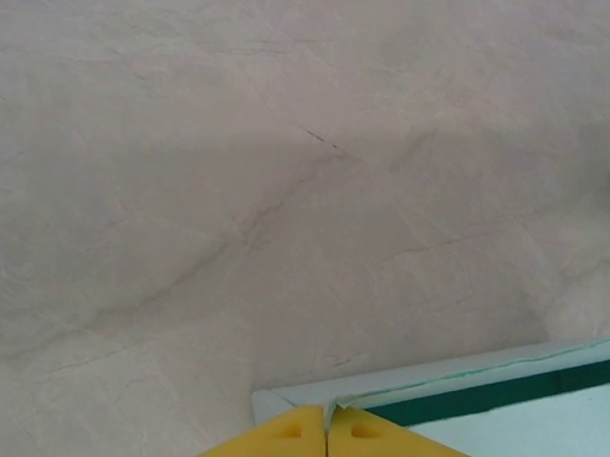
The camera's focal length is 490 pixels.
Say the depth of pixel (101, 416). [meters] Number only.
0.20
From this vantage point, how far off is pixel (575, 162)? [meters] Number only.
0.29
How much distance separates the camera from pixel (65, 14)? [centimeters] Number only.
25
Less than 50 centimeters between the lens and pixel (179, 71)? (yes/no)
yes
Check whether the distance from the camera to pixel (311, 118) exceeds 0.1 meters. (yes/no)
yes
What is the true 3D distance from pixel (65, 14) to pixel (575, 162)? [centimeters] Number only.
29
